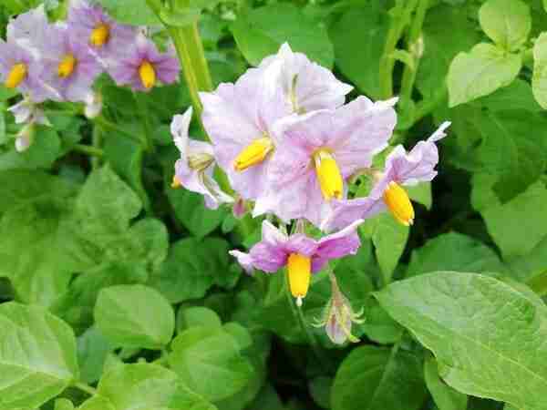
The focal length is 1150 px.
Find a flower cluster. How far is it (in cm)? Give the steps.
Location: (301, 161)
Opposite edges: (189, 112), (410, 221)
Size in the image = √((410 - 189)² + (221 - 112)²) = 246 px
Physical size ≈ 4.7 cm
Depth = focal length × physical size / size in the image = 1150 × 4.7 / 246 = 22.0 cm
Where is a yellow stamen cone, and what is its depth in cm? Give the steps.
Location: (299, 275)
Opposite edges: (299, 253), (299, 305)
Size in the image = 305 - 253 = 52 px
Physical size ≈ 1.0 cm
Depth = focal length × physical size / size in the image = 1150 × 1.0 / 52 = 22.1 cm
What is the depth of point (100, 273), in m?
0.316
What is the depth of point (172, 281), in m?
0.324
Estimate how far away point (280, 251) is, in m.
0.224
